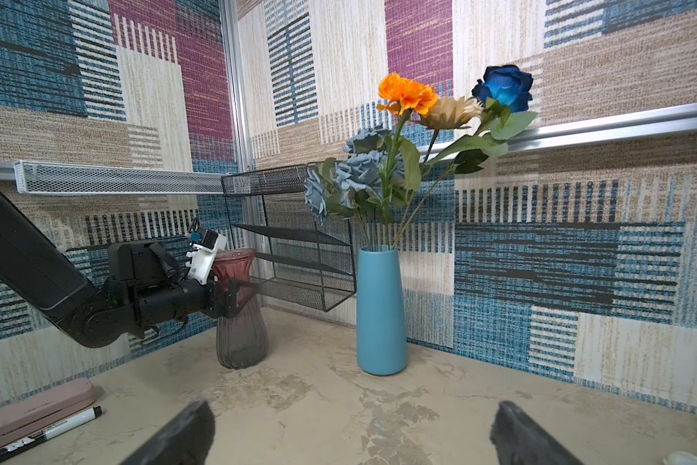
> Name the horizontal side of the gripper, as seen in the picture, where the orange marigold is.
Right.
> relative to the orange marigold, is the blue vase down or up in the photo
Down.
> Destination is the blue vase. Moving the orange marigold there: closer to the camera or farther from the camera?
Farther.
> Should the robot move its gripper left or right to line up with the big green leaf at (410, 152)?
Right.
> In the image, is the big green leaf down or up with respect to the blue vase?
Up.
> What direction should the gripper shift laterally to get farther from the blue vase?
Left.
> do the fingertips overshoot the big green leaf when the gripper goes 6.8 inches forward? Return a boolean.
False
